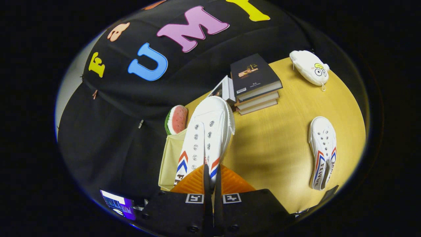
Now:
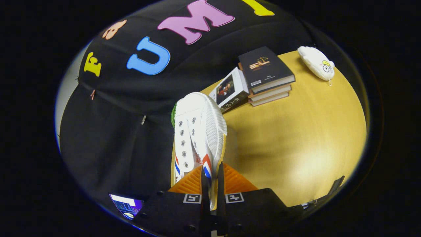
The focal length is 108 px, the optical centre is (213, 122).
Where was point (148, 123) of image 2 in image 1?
[145, 127]
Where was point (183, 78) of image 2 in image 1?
[179, 86]
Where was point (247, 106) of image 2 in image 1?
[236, 114]
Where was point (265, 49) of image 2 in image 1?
[256, 57]
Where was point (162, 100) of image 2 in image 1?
[159, 106]
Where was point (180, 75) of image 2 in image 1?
[177, 82]
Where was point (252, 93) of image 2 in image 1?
[238, 101]
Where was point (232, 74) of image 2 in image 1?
[222, 82]
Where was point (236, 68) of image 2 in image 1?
[226, 76]
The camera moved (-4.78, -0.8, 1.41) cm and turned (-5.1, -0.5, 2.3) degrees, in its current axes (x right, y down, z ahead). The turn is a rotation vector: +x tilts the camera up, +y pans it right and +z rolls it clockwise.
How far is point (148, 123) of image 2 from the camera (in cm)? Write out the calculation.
Match in image 1: (145, 127)
Lens distortion: too large to triangulate
Depth by eye: about 107.7 cm
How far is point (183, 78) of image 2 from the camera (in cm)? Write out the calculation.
Match in image 1: (179, 86)
Lens distortion: too large to triangulate
Depth by eye: about 75.1 cm
